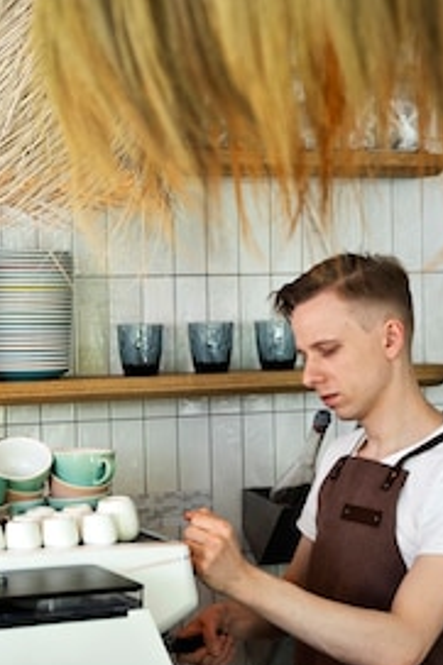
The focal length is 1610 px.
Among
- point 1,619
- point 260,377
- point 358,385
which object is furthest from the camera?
point 260,377

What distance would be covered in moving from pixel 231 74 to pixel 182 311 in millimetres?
2922

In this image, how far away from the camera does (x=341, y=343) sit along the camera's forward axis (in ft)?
9.30

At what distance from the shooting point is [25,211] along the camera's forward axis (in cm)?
189

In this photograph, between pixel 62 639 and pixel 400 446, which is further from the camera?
pixel 400 446

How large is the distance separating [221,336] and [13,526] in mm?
1384

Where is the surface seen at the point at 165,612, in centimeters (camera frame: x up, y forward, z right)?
(-38, 217, -8)

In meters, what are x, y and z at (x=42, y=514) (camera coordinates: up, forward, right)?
(-0.26, 2.28, -0.25)

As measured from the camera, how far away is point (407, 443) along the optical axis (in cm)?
285

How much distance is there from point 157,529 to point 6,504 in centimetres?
107

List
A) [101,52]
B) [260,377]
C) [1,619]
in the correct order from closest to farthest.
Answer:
[101,52]
[1,619]
[260,377]

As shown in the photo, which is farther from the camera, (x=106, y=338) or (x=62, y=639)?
(x=106, y=338)

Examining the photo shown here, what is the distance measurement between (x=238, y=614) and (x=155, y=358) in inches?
28.9

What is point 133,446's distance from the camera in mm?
3645

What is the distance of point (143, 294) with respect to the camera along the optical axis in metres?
3.64

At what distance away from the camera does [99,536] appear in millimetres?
2233

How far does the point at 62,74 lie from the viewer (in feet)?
2.74

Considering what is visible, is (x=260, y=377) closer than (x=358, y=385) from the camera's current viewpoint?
No

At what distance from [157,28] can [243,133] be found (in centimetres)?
8

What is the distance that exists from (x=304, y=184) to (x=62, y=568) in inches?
52.9

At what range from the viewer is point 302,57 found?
0.78 metres

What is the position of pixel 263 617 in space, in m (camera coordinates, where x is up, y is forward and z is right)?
(-0.50, 2.82, 0.07)

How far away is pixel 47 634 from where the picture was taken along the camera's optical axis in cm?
191
